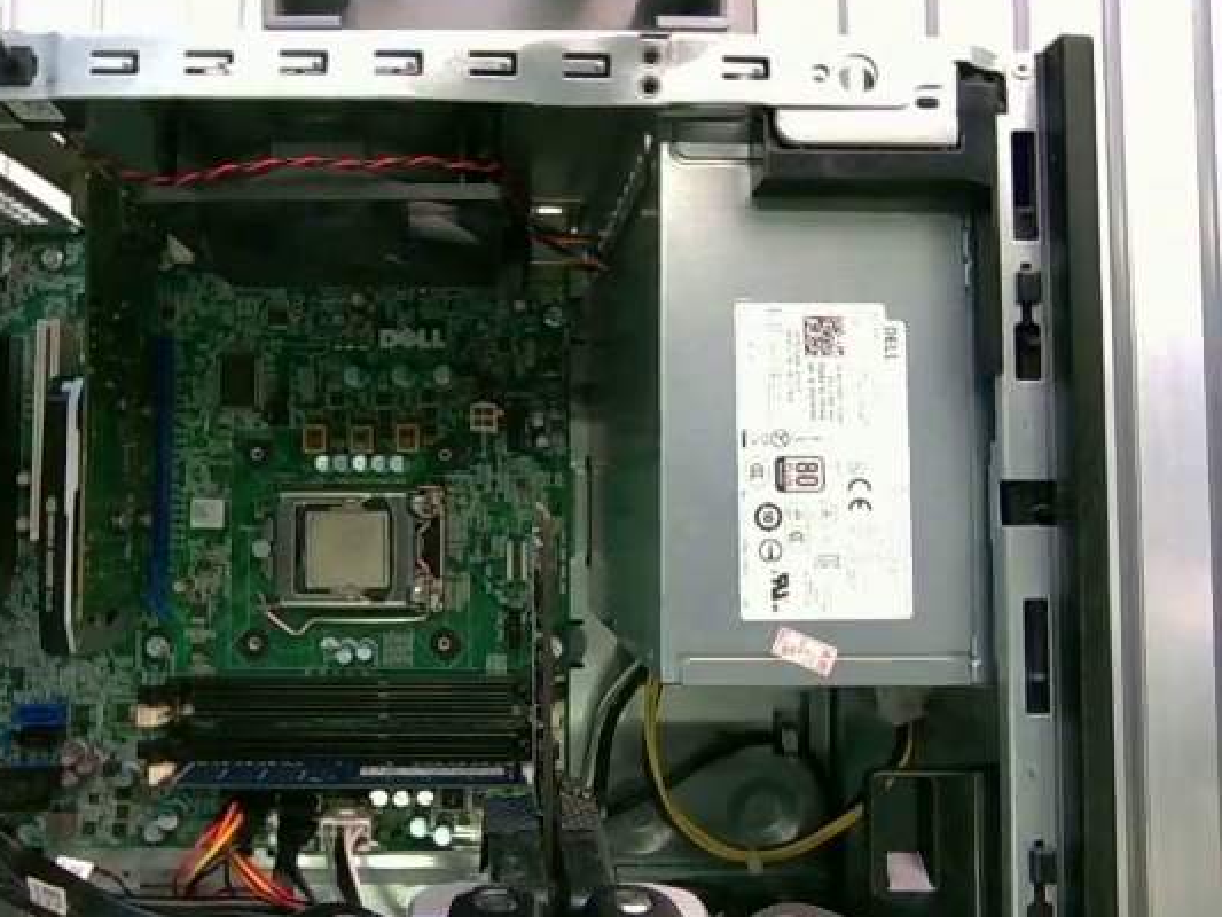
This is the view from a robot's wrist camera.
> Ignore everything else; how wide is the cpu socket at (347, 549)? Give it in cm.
4.5 cm
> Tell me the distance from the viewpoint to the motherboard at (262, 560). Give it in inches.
14.0 in
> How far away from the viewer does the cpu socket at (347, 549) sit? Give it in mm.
356 mm
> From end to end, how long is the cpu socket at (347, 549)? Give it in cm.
6.4 cm
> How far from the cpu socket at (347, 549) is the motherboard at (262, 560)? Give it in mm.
34 mm
